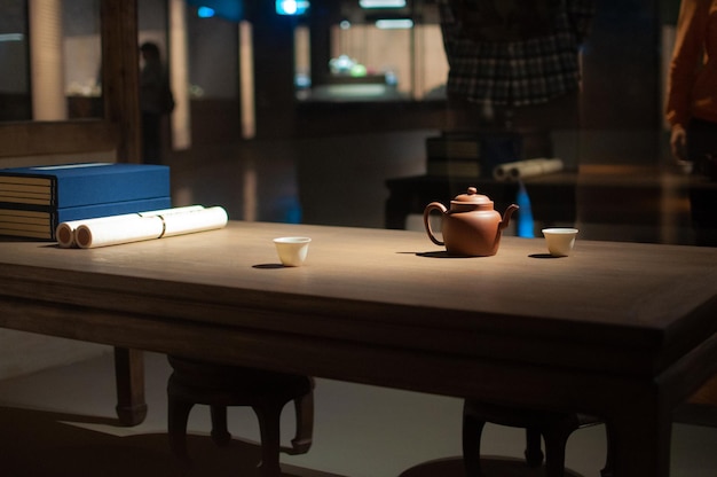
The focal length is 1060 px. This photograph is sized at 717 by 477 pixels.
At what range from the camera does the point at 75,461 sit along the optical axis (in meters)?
2.73

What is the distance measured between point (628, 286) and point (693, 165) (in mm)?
1653

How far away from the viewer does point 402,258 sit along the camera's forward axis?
2.03m

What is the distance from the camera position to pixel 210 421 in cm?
308

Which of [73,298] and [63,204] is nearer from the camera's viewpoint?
[73,298]

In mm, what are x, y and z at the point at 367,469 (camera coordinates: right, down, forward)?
(21, 575, 2631)

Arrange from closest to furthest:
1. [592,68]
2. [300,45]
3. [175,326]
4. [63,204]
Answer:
[175,326], [63,204], [592,68], [300,45]

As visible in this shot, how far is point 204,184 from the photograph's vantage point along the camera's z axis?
4402mm

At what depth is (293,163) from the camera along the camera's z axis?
13.8 feet

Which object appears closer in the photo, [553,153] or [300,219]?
[553,153]

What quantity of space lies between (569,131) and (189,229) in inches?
62.6

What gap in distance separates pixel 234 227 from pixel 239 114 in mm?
1807

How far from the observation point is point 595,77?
345 cm

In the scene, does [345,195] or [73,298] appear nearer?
[73,298]

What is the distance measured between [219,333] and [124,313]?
0.22 metres

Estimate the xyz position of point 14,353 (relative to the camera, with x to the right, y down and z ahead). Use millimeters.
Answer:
(-1142, 382, 3502)

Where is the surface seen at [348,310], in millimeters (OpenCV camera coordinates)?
(-15, 108, 1592)

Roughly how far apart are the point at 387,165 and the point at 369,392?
3.22 ft

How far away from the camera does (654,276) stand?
5.82 feet

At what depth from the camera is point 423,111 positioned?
381 cm

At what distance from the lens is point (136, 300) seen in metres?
1.83

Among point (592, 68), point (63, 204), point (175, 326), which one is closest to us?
point (175, 326)

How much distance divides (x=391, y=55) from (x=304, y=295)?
2.30 meters
